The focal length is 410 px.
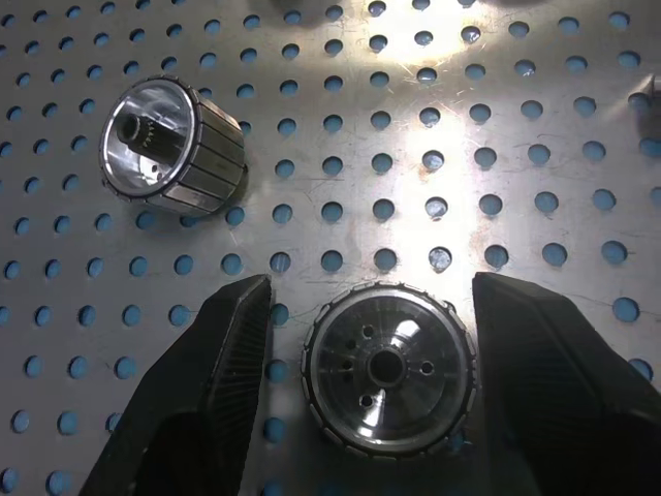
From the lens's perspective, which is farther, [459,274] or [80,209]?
[80,209]

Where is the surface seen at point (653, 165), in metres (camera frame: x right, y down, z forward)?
(0.090, -0.024, 0.112)

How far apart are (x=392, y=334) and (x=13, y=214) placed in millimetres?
138

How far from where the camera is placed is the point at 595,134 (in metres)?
0.117

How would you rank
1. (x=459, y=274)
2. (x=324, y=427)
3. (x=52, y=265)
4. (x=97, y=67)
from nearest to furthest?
(x=324, y=427) → (x=459, y=274) → (x=52, y=265) → (x=97, y=67)

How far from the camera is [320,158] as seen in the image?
128 millimetres

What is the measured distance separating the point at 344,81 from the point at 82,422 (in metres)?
0.132

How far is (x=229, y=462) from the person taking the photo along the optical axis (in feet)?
0.233

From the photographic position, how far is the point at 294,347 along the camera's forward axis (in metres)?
0.111

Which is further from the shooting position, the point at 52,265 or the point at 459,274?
the point at 52,265

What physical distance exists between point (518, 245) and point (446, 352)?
4.2 cm

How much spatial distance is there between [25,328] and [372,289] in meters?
0.112

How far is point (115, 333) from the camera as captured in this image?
0.121m

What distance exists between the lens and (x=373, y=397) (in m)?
0.087

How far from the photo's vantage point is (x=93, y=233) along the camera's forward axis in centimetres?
13.3

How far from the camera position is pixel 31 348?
12.4 centimetres

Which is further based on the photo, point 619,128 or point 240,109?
point 240,109

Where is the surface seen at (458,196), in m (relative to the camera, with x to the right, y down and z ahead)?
(0.037, -0.016, 0.117)

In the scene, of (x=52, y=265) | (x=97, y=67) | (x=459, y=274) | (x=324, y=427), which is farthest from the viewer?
(x=97, y=67)

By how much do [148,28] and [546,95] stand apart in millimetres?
148

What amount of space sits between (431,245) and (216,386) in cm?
7.1

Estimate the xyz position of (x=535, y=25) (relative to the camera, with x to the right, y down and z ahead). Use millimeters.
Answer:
(66, -73, 130)

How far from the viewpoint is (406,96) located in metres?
0.130
